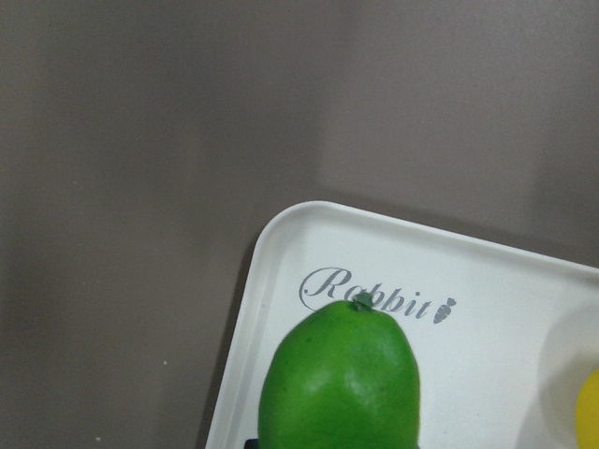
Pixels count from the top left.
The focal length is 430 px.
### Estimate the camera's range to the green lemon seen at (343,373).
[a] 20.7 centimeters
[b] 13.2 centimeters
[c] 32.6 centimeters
[b] 13.2 centimeters

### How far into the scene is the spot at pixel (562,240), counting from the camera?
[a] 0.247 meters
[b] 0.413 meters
[a] 0.247 meters

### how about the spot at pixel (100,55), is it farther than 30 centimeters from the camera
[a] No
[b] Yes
[a] No

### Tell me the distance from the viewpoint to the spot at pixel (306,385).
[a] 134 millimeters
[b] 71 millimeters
[a] 134 millimeters

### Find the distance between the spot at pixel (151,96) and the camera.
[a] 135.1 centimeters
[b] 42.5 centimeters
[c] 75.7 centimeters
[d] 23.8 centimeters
[d] 23.8 centimeters

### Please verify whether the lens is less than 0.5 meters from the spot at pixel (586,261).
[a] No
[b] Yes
[b] Yes

